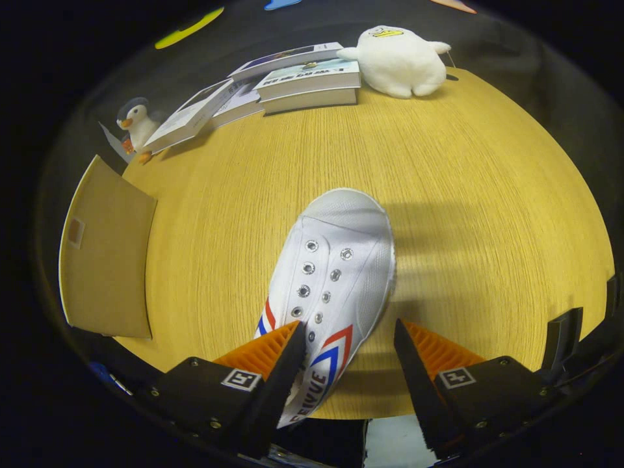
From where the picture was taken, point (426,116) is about 24 cm away.
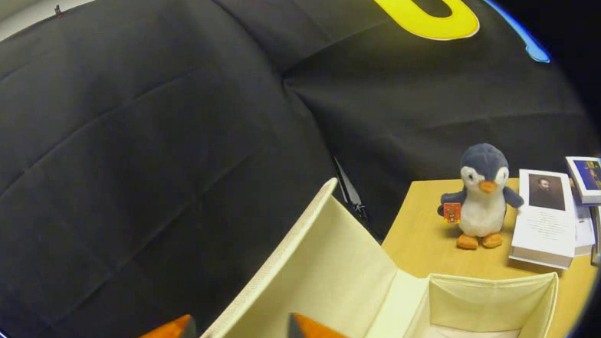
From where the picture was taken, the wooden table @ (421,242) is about 56 cm away.
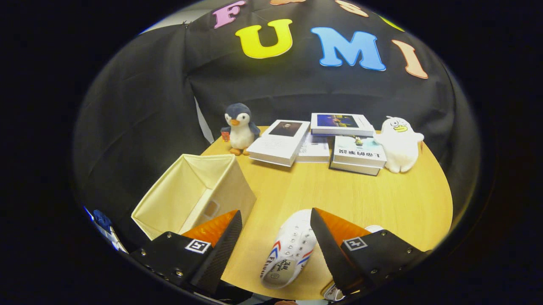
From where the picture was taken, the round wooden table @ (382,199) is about 29 cm away.
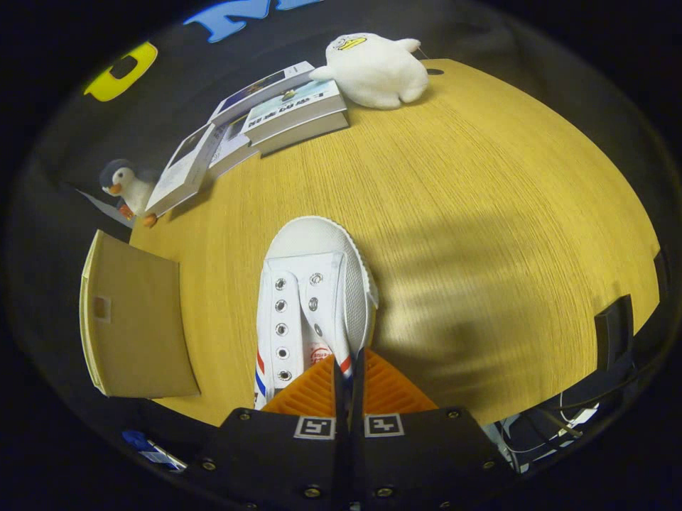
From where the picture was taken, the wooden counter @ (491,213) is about 20 cm away.
